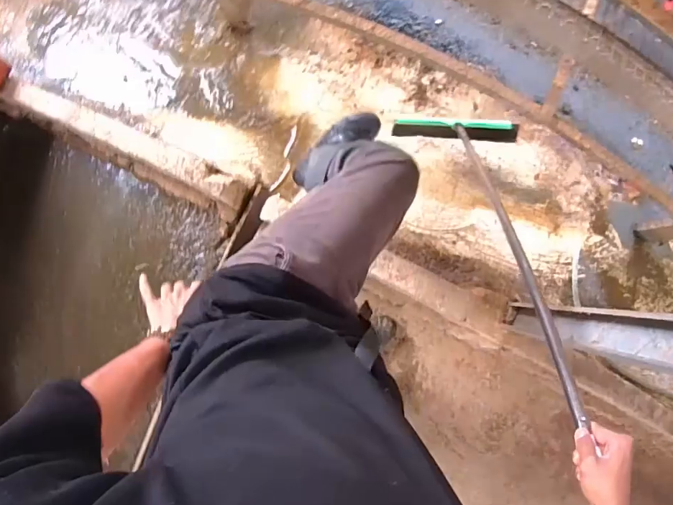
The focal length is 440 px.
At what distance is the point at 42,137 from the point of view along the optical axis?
1530 mm

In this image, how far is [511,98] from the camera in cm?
102.2

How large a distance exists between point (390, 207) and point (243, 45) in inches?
47.53

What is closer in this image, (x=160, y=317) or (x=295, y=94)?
(x=160, y=317)

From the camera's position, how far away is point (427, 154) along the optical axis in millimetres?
1418

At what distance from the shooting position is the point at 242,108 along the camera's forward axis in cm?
146.4

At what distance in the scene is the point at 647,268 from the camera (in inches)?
51.76

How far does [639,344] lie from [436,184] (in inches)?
38.20

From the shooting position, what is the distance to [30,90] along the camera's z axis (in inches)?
52.06

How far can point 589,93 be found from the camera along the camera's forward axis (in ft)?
4.41

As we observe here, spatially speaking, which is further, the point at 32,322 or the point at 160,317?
the point at 32,322

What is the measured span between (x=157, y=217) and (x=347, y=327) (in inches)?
46.56

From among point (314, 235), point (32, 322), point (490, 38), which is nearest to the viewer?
point (314, 235)

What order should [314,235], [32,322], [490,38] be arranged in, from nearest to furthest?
[314,235], [490,38], [32,322]

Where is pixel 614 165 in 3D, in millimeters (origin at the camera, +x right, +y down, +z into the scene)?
(718, -246, 975)

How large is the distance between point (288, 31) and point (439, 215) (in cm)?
86.4

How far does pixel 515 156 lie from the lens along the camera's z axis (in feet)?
4.61

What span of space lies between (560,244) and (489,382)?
528 millimetres

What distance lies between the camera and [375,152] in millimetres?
681

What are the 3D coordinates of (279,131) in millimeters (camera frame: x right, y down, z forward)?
(-191, -409, 1447)

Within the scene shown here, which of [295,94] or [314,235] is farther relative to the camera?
[295,94]

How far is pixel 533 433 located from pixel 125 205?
1.63 m

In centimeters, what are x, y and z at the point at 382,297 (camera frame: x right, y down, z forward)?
(14.2, 13.6, 134.6)
